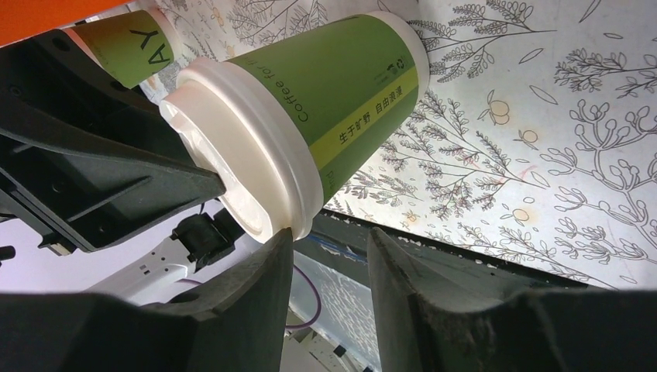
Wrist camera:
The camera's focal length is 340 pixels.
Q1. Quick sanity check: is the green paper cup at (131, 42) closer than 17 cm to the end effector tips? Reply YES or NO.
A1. NO

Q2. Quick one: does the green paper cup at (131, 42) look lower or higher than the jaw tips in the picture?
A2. higher

